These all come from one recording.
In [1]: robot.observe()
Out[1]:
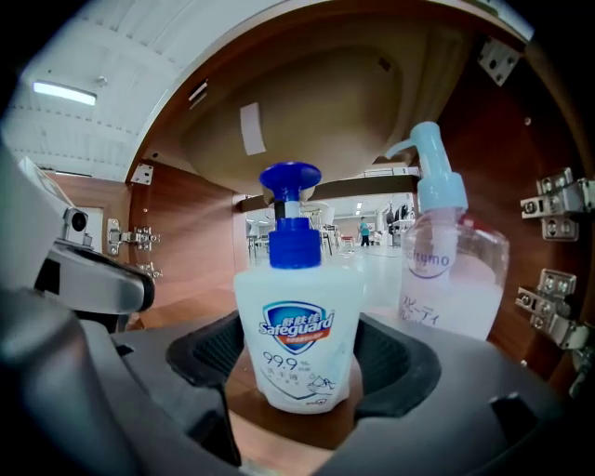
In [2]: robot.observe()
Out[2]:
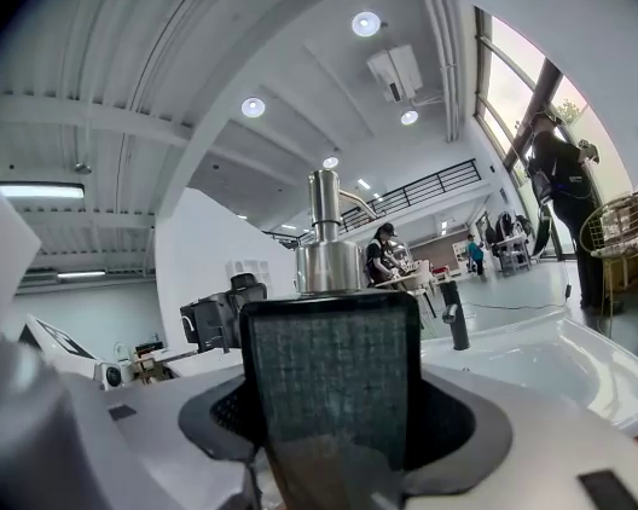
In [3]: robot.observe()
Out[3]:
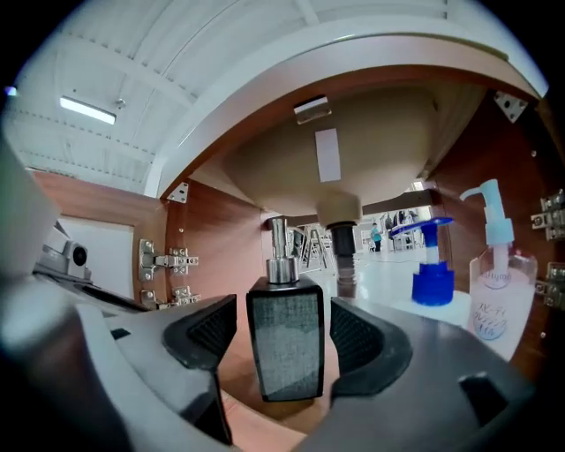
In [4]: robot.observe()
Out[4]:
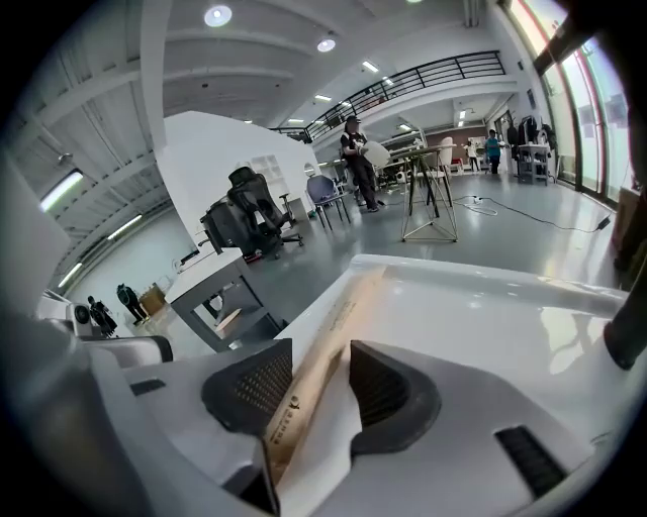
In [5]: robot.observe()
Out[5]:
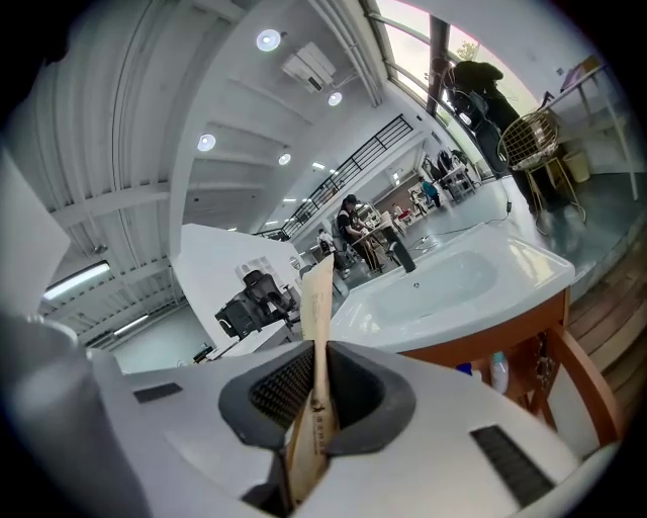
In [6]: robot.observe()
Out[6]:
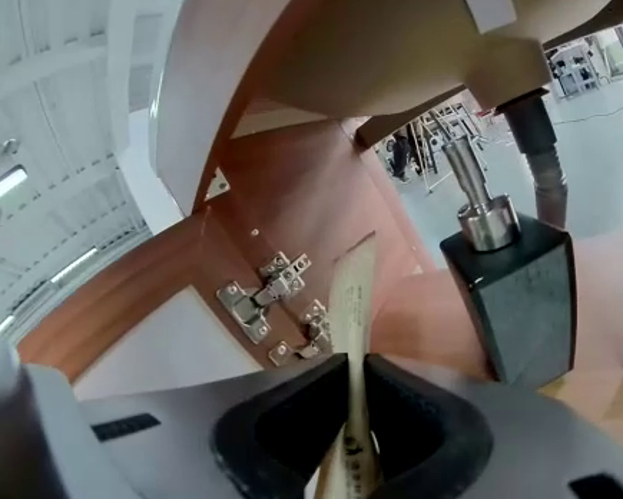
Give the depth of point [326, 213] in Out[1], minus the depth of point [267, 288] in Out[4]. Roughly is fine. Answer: 0.66 m
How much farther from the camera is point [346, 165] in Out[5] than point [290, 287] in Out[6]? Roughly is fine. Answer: 5.54 m
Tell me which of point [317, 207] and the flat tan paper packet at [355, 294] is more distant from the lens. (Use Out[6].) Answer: Point [317, 207]
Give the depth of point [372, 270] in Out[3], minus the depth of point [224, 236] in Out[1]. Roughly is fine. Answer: 1.01 m
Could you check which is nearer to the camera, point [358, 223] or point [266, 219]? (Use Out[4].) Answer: Point [266, 219]
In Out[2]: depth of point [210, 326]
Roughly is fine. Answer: 2.20 m
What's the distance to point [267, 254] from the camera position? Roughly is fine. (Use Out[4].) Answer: 2.24 m
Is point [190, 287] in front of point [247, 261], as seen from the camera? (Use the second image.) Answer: Yes
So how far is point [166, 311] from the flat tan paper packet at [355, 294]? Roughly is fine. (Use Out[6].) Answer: 0.16 m
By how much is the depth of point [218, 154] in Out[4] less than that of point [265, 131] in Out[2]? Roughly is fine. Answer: 3.02 m
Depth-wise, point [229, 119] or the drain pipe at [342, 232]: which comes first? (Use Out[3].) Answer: Point [229, 119]
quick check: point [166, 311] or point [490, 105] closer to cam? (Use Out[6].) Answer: Point [490, 105]
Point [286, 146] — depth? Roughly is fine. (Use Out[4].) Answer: 3.62 m
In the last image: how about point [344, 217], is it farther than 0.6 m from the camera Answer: No
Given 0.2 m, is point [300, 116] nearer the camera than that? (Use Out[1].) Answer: Yes
